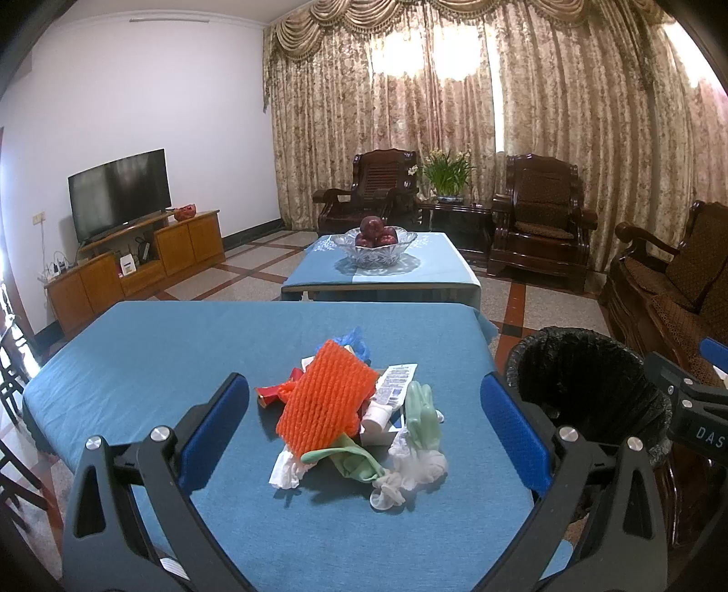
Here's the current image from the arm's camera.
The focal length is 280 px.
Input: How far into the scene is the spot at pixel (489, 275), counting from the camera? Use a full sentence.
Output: The distance between the lens and the spot at pixel (489, 275) is 1.98 m.
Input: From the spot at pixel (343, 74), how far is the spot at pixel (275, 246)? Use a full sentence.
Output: A straight line from the spot at pixel (343, 74) to the spot at pixel (275, 246) would be 2.28 m long.
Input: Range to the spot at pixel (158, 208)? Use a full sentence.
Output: The spot at pixel (158, 208) has a depth from the camera of 2.11 m.
